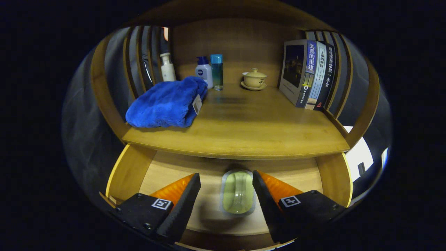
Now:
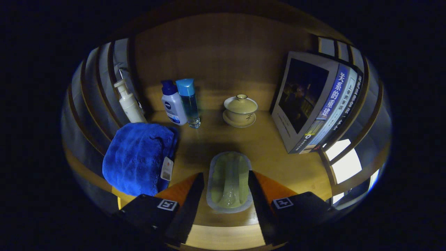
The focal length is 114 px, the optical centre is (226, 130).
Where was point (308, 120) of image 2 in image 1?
[302, 75]
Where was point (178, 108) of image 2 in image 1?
[208, 74]
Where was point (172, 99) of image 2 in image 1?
[205, 67]
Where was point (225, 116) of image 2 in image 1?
[243, 84]
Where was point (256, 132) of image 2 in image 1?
[267, 95]
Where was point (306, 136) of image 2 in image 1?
[304, 87]
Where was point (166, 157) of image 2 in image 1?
[198, 95]
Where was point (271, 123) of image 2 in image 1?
[279, 92]
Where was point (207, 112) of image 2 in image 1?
[228, 84]
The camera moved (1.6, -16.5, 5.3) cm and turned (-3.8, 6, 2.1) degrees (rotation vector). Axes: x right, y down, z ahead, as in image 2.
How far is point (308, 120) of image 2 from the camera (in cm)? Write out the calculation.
Match in image 1: (302, 75)
Lens distortion: too large to triangulate
Depth by eye ≈ 17.1 cm
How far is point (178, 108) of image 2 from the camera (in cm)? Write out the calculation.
Match in image 1: (208, 74)
Lens distortion: too large to triangulate
Depth by eye ≈ 25.3 cm
